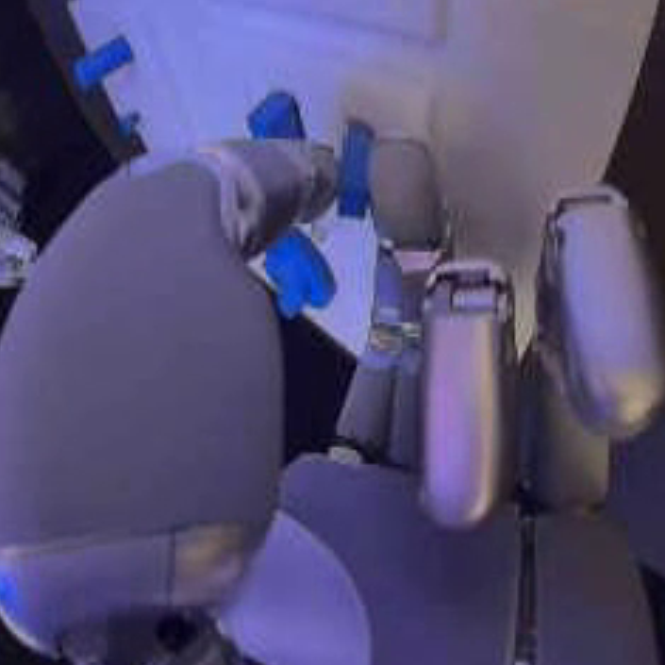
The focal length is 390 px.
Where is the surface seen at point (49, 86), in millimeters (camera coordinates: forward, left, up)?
(424, 434, 280)

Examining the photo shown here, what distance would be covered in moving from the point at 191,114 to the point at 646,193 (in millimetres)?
223

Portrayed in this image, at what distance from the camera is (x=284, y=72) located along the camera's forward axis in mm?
129

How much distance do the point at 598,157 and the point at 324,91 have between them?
91mm

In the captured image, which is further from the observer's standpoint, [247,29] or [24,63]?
[24,63]

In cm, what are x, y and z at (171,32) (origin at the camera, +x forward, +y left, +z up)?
(15.7, 8.4, 12.0)

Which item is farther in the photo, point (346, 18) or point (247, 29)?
point (247, 29)

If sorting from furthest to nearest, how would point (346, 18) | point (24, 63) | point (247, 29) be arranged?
point (24, 63)
point (247, 29)
point (346, 18)

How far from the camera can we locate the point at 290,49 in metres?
0.12

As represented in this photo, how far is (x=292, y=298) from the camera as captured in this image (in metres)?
0.23

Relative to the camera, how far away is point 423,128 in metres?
0.11

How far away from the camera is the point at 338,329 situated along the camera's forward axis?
25.8 cm

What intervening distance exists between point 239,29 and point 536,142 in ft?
0.38

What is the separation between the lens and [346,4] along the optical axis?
90 mm

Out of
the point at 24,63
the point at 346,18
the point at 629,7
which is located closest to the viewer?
the point at 629,7

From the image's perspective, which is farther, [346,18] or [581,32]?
[346,18]

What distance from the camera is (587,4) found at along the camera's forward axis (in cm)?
5.8

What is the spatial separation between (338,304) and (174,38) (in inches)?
6.11

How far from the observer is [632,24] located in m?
0.06

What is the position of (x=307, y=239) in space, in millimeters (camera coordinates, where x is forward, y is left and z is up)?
(199, 14, 39)

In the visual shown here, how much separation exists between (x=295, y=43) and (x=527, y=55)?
7.9cm

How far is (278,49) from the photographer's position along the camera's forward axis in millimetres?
123

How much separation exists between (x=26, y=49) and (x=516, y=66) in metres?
0.63
